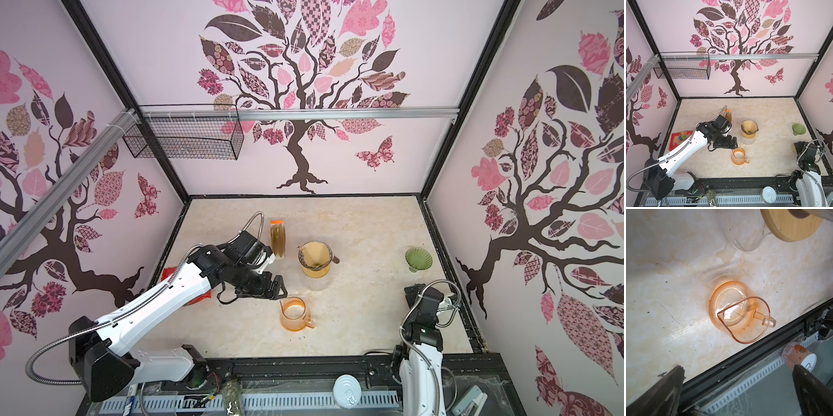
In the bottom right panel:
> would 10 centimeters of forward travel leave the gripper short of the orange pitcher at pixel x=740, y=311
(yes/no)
yes
